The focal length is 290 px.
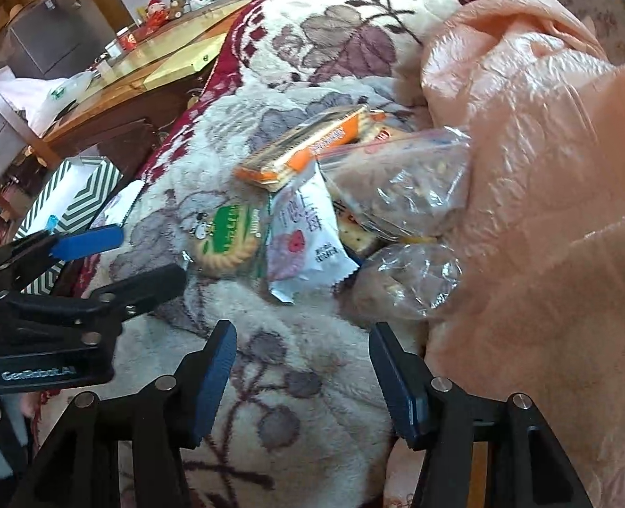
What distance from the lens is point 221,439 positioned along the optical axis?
14.1cm

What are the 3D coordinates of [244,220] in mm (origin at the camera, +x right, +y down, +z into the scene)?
(-44, -21, 183)

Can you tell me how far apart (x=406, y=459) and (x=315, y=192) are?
0.516ft

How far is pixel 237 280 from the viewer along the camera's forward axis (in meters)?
0.19

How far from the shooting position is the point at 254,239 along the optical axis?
0.585ft

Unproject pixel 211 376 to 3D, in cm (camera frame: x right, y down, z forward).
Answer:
(-3.2, 3.9, 8.2)

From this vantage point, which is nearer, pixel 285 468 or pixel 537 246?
pixel 537 246

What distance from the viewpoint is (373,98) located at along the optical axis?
10.63 inches

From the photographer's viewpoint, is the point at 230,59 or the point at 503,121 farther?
the point at 230,59

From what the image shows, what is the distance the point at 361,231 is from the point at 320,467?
142 mm

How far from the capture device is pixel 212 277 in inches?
7.33

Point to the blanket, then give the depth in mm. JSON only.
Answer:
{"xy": [305, 328], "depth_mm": 161}

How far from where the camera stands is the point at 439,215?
139 mm

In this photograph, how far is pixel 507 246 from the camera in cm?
12.6

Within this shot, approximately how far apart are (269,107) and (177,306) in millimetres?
228

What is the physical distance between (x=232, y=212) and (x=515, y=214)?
0.556 ft

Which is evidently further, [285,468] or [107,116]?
[107,116]

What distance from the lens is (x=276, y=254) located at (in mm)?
171
